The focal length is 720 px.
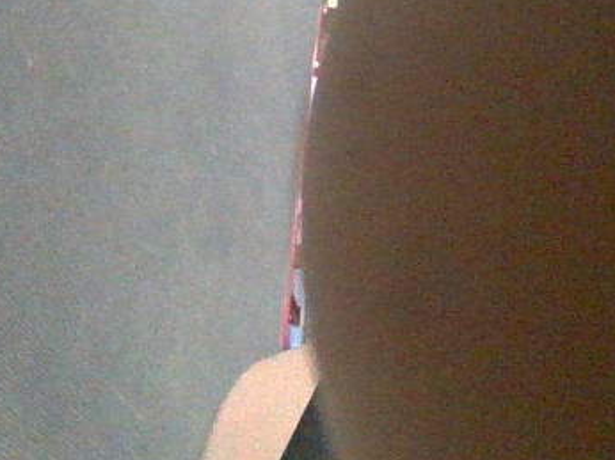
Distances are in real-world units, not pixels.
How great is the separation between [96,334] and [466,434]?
0.28 meters

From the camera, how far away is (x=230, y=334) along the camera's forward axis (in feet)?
1.85

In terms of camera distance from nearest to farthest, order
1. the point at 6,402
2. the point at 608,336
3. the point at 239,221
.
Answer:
the point at 608,336 < the point at 6,402 < the point at 239,221

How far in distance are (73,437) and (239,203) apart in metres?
0.29

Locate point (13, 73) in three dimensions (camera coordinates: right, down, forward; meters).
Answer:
(-0.105, -0.057, 0.259)

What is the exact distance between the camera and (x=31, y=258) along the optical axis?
10.22 inches

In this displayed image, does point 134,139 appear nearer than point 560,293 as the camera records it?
No

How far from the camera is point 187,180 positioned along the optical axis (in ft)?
1.65

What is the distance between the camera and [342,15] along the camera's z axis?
0.06 meters

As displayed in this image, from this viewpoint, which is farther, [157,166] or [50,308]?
[157,166]

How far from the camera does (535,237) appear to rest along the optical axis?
4.9cm

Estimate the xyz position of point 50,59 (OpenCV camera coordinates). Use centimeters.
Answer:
(-10.0, -6.7, 28.2)

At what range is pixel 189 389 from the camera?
1.283 feet

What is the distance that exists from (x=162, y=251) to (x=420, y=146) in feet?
1.15

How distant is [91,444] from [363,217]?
27.5 centimetres

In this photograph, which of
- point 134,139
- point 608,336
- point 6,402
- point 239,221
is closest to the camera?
point 608,336

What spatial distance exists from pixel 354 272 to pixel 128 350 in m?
0.31

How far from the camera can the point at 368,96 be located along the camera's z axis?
0.06 meters

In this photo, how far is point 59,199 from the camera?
27.8cm

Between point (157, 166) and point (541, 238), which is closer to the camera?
point (541, 238)

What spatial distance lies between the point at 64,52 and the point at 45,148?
46 millimetres

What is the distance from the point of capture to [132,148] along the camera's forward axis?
0.35 m

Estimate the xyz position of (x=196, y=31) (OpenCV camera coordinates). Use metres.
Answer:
(-0.084, -0.151, 0.538)
